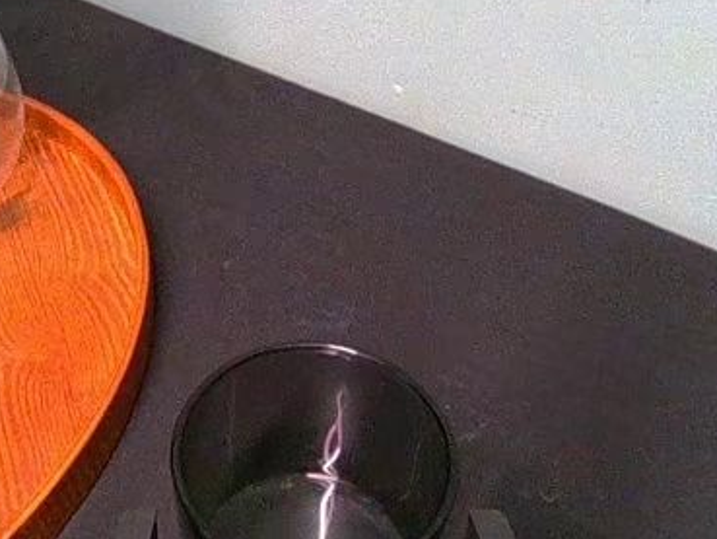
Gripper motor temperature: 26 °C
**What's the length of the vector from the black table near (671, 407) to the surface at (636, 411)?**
0.5 in

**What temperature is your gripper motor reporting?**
26 °C

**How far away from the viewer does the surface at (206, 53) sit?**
17.0 in

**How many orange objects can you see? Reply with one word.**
One

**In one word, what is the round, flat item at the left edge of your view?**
Tray

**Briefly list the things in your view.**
Orange tray, dark cup, clear glass, dark tabletop

